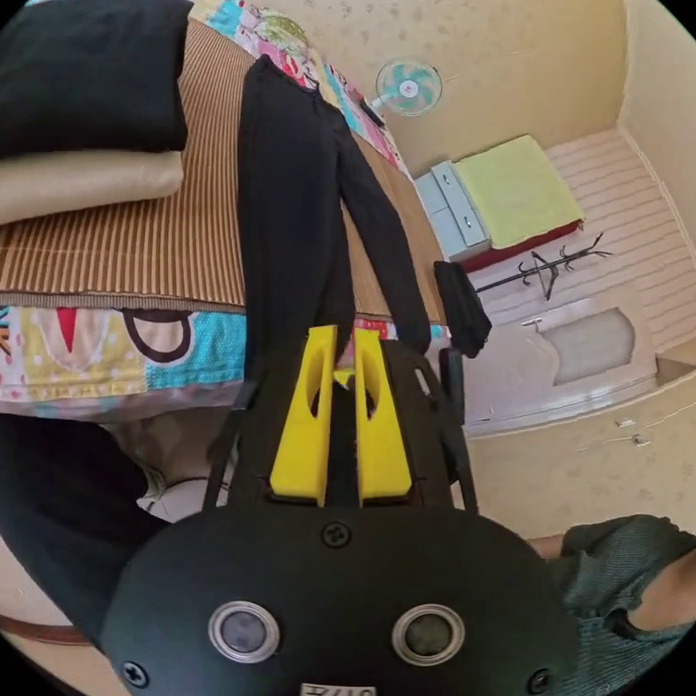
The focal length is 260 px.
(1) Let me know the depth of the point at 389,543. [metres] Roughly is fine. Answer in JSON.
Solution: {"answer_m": 0.05}
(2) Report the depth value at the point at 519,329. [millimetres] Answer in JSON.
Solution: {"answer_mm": 2681}
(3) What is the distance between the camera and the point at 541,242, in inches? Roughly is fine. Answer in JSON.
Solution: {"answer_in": 90}
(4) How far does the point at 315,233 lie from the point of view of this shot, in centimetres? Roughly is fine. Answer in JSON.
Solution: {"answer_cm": 50}
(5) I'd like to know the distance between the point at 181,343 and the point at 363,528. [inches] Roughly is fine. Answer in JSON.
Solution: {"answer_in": 12}
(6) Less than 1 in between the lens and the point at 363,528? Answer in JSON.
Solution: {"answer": false}
